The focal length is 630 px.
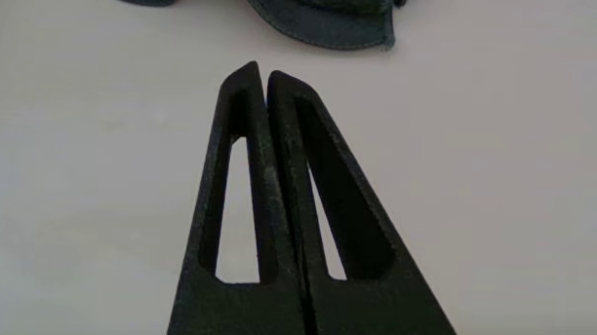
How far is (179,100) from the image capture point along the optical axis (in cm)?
29.9

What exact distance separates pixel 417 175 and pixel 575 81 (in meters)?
0.099

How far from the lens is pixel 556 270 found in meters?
0.280

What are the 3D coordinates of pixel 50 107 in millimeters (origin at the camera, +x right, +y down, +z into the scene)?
(-121, -29, 291)

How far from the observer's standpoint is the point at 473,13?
0.337 m

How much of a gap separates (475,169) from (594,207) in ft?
0.171

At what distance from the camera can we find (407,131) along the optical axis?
0.993 ft

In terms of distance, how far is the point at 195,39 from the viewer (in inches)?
12.41

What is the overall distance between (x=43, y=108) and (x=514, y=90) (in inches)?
9.06

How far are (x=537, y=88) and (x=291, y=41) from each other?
0.123 metres

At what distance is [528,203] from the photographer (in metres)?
0.293

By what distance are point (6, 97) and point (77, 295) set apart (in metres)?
0.108

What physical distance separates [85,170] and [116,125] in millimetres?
27

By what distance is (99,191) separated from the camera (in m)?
0.275

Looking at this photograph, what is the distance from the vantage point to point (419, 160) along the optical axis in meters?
0.297

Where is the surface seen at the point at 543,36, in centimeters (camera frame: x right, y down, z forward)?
(12.5, -6.8, 33.5)

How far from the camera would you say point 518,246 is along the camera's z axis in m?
0.283

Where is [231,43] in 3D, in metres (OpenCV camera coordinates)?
(-0.035, -0.064, 0.316)
